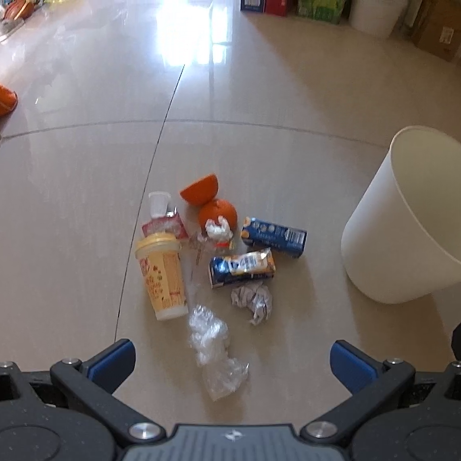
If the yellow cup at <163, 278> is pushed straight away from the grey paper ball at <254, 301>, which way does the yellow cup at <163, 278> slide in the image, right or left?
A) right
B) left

B

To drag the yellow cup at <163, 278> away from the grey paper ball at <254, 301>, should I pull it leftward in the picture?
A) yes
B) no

A

